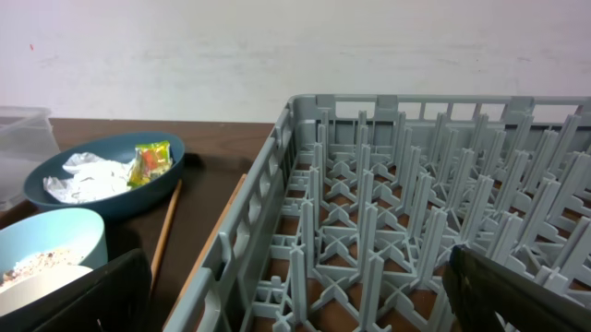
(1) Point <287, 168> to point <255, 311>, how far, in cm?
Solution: 21.0
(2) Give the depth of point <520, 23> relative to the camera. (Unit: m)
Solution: 0.484
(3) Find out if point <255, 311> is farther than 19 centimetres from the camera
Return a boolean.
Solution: True
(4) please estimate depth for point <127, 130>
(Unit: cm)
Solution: 64.1
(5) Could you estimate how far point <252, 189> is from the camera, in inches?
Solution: 10.6
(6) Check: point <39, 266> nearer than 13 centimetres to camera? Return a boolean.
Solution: False
